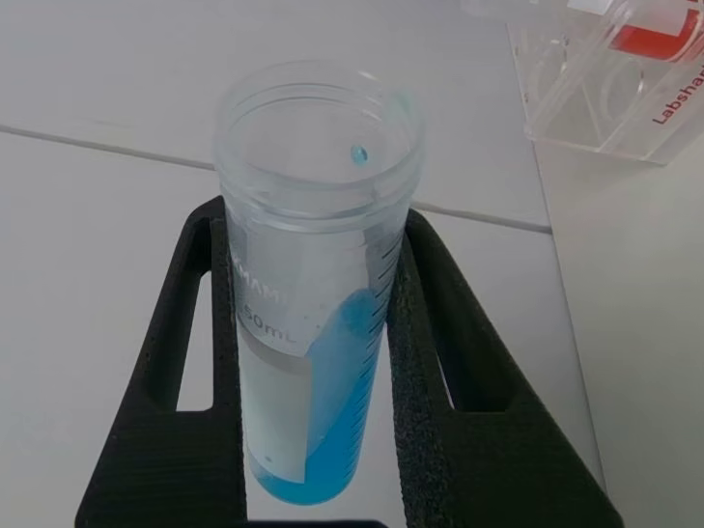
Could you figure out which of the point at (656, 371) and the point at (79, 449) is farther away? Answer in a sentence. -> I'd go with the point at (656, 371).
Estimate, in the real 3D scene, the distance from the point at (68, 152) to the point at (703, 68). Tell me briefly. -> ~33.0cm
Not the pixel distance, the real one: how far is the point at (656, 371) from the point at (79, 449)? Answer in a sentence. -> My estimate is 28.2cm.
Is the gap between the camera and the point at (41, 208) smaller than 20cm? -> No
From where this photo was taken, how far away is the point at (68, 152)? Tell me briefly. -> Roughly 35.6cm.
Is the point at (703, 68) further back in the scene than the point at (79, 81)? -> No
